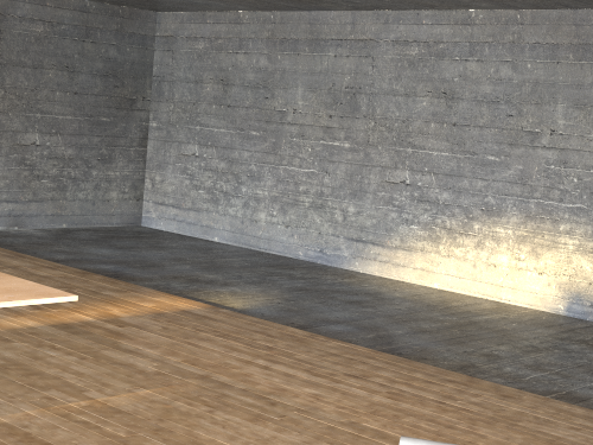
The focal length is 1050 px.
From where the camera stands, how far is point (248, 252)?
1125cm

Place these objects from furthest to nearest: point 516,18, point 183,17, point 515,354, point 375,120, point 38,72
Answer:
point 183,17, point 38,72, point 375,120, point 516,18, point 515,354

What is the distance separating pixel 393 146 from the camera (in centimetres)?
1021

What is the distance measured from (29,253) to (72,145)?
2341 millimetres

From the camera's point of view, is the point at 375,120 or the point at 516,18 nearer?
the point at 516,18

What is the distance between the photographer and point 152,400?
5.08 meters

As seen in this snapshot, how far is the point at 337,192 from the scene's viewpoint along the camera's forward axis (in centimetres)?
1069

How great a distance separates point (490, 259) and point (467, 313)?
3.21 ft

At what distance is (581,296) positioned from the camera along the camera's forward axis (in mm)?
8935

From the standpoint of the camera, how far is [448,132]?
9.78 meters

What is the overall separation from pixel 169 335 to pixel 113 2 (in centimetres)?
627

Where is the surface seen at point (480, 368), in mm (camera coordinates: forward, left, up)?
(6766, -1177, -931)

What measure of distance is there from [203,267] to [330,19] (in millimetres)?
2904

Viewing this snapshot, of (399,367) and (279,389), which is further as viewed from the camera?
(399,367)

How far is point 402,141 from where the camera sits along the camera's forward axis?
1013cm

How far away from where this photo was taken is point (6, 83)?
36.4 feet

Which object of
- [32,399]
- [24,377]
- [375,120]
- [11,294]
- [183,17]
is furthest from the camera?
[183,17]

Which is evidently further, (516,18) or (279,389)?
(516,18)

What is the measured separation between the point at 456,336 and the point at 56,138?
5.80 meters

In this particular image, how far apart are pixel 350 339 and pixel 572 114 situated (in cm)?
311

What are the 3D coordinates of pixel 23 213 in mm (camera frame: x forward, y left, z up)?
(11467, 3020, 106)

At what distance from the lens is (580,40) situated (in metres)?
8.88

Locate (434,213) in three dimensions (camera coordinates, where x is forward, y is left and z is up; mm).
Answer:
(9907, -1298, 92)
